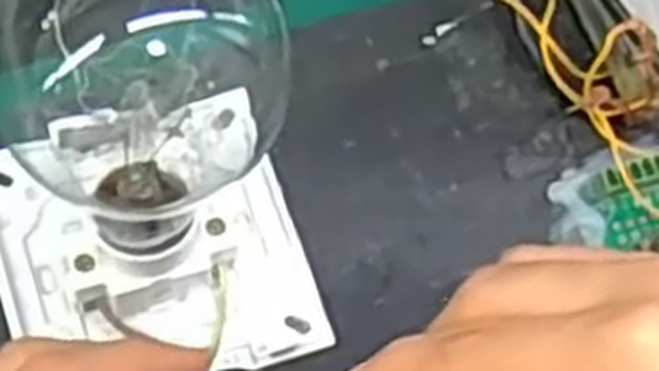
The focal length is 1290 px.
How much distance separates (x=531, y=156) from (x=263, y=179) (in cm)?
8.4

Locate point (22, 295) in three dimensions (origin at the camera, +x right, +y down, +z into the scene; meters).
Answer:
(-0.089, 0.032, 0.368)

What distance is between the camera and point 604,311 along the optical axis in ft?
0.81

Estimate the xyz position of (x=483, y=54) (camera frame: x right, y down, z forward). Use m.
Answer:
(0.049, -0.042, 0.420)

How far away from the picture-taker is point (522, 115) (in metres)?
0.41

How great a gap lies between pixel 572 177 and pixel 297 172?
8.4cm

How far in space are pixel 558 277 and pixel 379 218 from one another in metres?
0.13

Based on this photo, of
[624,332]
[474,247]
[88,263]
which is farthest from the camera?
[474,247]

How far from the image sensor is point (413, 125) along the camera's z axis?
1.338ft

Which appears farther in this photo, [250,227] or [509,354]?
[250,227]

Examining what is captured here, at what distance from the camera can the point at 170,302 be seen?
373mm

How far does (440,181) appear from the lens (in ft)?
1.31

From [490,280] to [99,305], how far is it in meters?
0.13

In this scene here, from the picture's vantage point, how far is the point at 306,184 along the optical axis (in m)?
0.39

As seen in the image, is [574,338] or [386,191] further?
[386,191]

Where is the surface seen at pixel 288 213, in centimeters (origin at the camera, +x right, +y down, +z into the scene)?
(-1.2, 0.8, 38.8)

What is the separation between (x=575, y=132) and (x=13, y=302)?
7.09 inches

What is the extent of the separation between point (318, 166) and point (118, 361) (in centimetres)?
13.6

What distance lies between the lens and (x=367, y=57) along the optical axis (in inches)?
16.35

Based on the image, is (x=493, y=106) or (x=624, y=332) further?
(x=493, y=106)

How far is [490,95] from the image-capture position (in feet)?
1.36

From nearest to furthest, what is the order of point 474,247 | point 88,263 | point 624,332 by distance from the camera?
point 624,332, point 88,263, point 474,247

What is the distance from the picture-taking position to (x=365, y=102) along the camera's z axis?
16.11 inches
